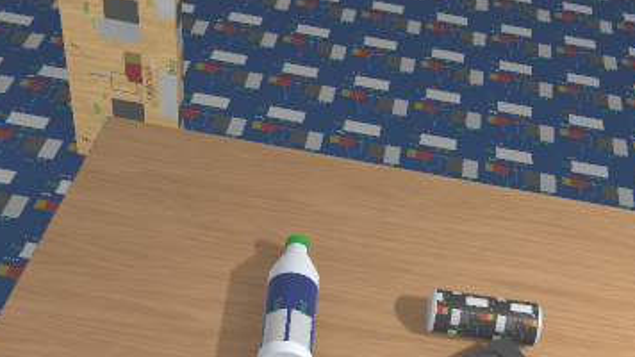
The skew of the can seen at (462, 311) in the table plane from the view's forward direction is 88 degrees.
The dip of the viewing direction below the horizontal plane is 43 degrees.
